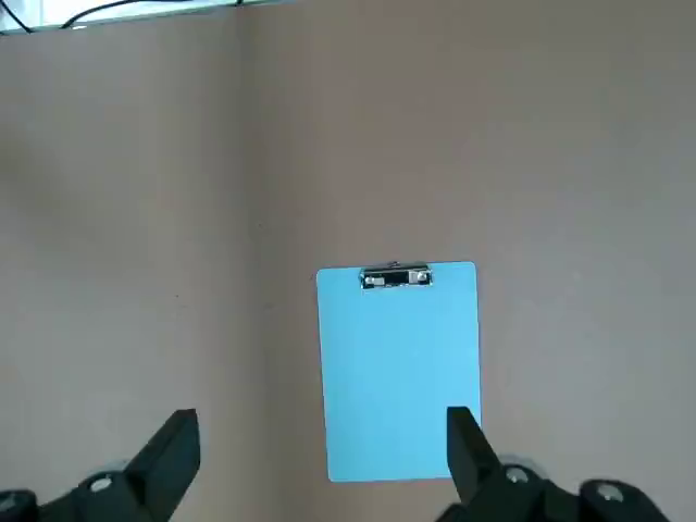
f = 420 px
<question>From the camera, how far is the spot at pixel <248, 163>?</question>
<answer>Approx. 23 in.</answer>
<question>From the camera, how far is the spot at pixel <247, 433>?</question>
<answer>Approx. 24 in.</answer>
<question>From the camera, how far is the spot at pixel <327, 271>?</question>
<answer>Approx. 23 in.</answer>
